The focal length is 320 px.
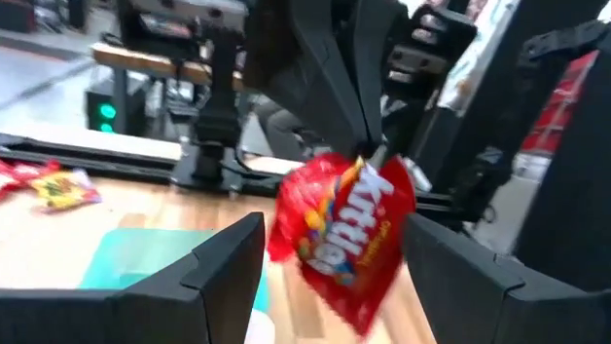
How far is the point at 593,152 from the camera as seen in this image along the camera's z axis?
1701mm

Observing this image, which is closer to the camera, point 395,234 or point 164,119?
point 395,234

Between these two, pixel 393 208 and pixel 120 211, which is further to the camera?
pixel 120 211

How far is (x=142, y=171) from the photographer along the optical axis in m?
0.59

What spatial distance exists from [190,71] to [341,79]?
4.997ft

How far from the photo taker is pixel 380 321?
433 mm

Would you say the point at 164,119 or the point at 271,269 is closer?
the point at 271,269

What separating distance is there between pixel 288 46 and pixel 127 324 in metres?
0.14

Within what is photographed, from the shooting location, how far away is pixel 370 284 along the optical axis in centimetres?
11.2

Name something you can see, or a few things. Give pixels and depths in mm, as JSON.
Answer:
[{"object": "red candy packet", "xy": [342, 235], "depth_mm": 108}]

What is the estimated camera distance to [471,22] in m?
0.17

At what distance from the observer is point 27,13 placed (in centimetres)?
416.2

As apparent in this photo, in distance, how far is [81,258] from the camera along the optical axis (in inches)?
16.02

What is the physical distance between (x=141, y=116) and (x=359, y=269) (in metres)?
2.32

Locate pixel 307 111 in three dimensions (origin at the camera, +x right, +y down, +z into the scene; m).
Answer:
(0.001, -0.026, 0.135)

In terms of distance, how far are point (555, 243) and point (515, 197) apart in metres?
1.23

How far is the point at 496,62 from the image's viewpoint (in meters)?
2.01

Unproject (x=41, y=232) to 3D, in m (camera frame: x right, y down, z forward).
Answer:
(-0.361, 0.082, 0.429)
